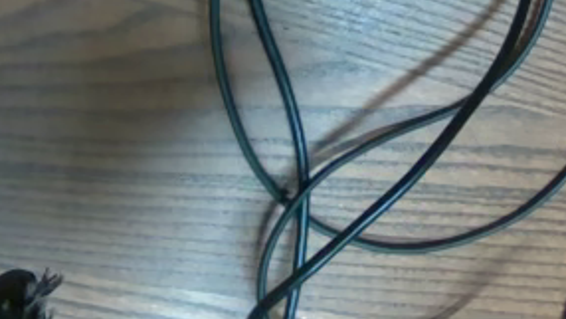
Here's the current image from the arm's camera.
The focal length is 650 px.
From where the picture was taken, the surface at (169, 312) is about 0.305 m away.
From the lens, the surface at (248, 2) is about 0.260 m away.
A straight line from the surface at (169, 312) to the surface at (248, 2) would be 0.143 m long.
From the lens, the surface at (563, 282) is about 0.322 m away.
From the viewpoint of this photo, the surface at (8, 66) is 0.261 m away.
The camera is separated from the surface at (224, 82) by 0.267 m.
